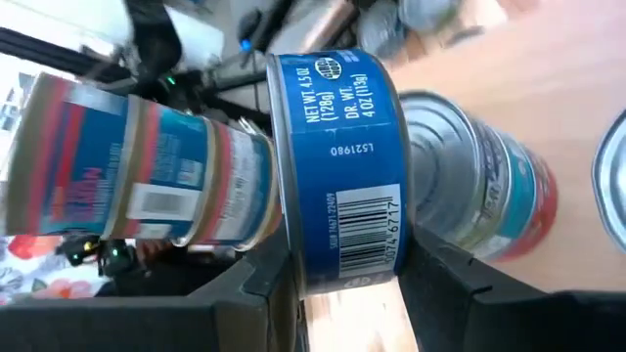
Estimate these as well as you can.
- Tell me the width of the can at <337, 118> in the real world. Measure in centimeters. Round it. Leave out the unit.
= 3
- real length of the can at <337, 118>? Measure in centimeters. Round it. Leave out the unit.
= 7
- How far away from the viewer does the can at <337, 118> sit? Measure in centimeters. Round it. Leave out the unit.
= 8
